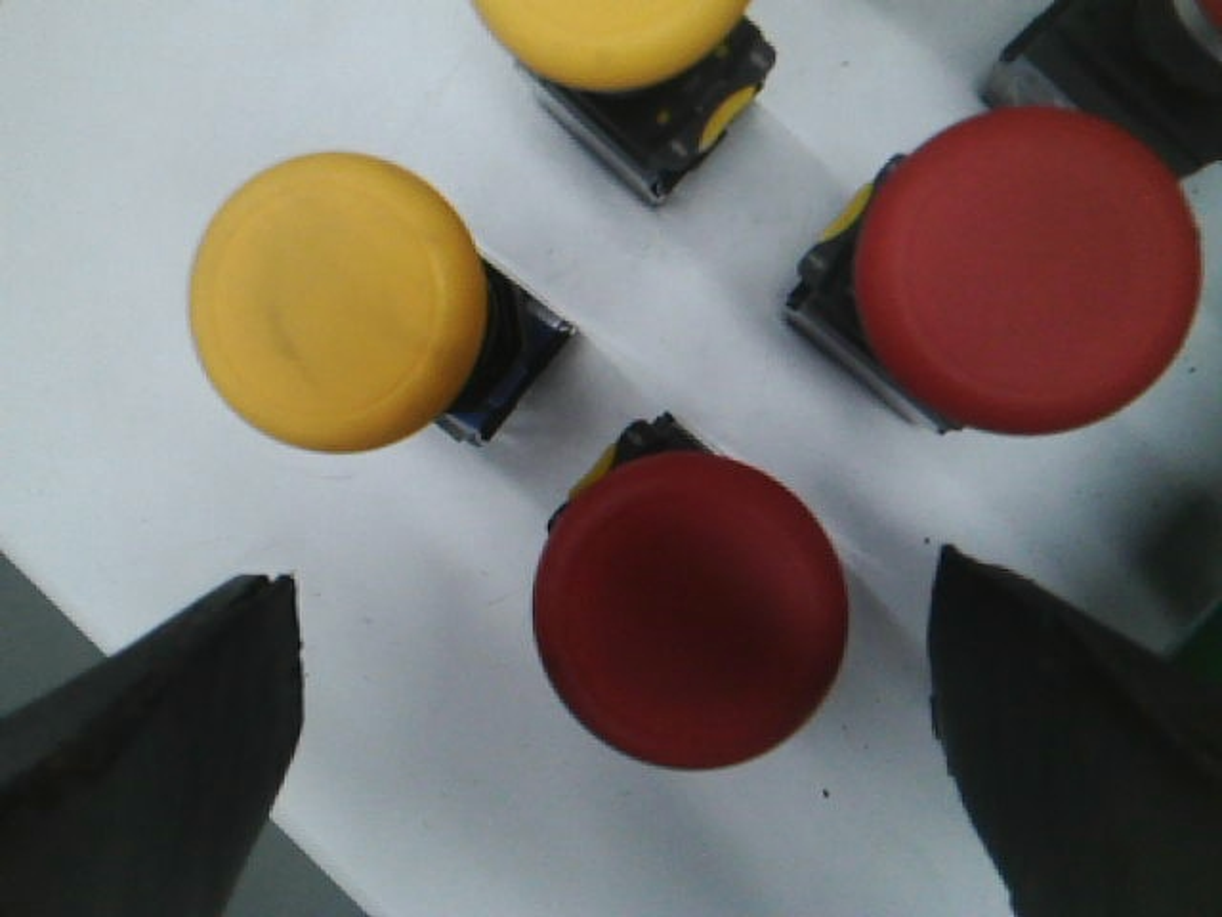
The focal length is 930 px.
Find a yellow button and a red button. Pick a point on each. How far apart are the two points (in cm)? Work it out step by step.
Yellow button: at (337, 285), depth ≈ 11.6 cm
Red button: at (694, 602), depth ≈ 11.3 cm
Gap across the image ≈ 5.8 cm
Depth gap = 11.6 − 11.3 = 0.3 cm
Straight-line distance = √(gap across the image² + depth gap²) = √(5.8² + 0.3²) = 5.8 cm
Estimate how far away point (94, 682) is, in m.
0.07
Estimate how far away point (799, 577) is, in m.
0.11
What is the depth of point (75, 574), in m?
0.20
